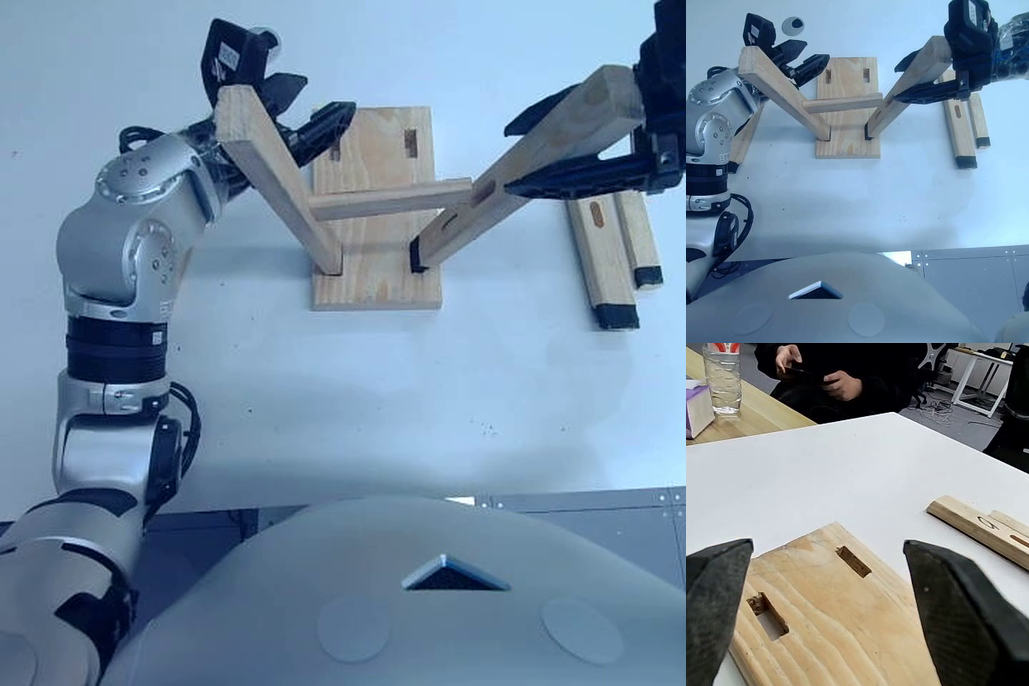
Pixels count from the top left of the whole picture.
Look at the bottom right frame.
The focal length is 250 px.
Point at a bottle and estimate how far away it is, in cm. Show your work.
Pixel: (721, 354)
Endpoints: (703, 361), (739, 359)
Span in the image = sqrt((739 - 703)**2 + (361 - 359)**2) = 36 px
Real span ~ 6.2 cm
Depth = focal length * real span / span in the image = 250 * 6.2 / 36 = 43.1 cm
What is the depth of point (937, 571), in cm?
7.3
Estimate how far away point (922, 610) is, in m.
0.085
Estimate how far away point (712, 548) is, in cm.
7.8
